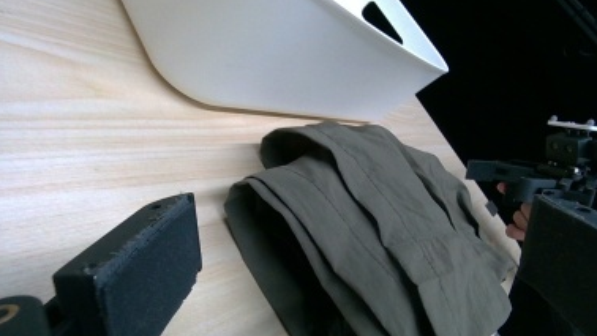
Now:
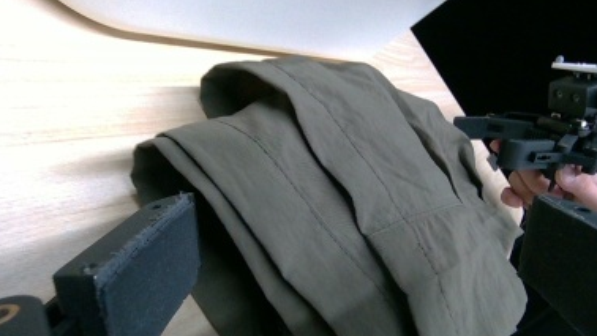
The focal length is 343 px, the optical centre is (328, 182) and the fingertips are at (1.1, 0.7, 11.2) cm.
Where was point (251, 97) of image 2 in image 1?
[298, 152]
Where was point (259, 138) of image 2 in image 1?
[314, 179]
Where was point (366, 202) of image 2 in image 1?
[387, 225]
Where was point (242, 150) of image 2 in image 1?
[304, 188]
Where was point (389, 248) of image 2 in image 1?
[403, 256]
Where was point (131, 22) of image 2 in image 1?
[215, 98]
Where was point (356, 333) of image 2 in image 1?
[383, 309]
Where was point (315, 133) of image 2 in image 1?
[349, 177]
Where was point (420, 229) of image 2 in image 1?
[425, 246]
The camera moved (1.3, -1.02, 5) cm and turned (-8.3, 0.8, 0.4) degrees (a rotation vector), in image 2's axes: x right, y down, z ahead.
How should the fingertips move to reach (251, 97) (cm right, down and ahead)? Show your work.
Same point in image 1: (298, 152)
Lens distortion: small
With the camera's turn undone = (298, 152) rotated by (8.3, -0.8, -0.4) degrees = (292, 101)
Parallax in x = 292 − 251 = 41 px
Pixels from centre = 292 − 328 = -36 px
Depth = (focal length × move right − pixels from centre × move ahead) / parallax = (343 × 1.3 − (-36) × 5) / 41 = (445.9 − (-180)) / 41 = 625.9 / 41 = 15.3 cm
Right of the camera = (x − centre x) × depth / focal length = (251 − 328) × 15.3 / 343 = -3.4 cm
Down from the camera = (y − centre y) × depth / focal length = (97 − 182) × 15.3 / 343 = -3.8 cm
Offset = (right, down, depth) − fingertips = (-3.4, -3.8, 15.3) − (1.1, 0.7, 11.2) = (-4.5, -4.5, 4.1) cm
Would the fingertips close on that exact spot? no
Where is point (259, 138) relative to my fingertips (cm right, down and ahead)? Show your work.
Same point in image 1: (314, 179)
Lens distortion: small
With the camera's turn undone = (314, 179) rotated by (8.3, -0.8, -0.4) degrees = (309, 129)
Parallax in x = 309 − 259 = 50 px
Pixels from centre = 309 − 328 = -19 px
Depth = (focal length × move right − pixels from centre × move ahead) / parallax = (343 × 1.3 − (-19) × 5) / 50 = (445.9 − (-95)) / 50 = 540.9 / 50 = 10.8 cm
Right of the camera = (x − centre x) × depth / focal length = (259 − 328) × 10.8 / 343 = -2.2 cm
Down from the camera = (y − centre y) × depth / focal length = (138 − 182) × 10.8 / 343 = -1.4 cm
Offset = (right, down, depth) − fingertips = (-2.2, -1.4, 10.8) − (1.1, 0.7, 11.2) = (-3.3, -2.1, -0.4) cm
Would the fingertips close on that exact spot? no
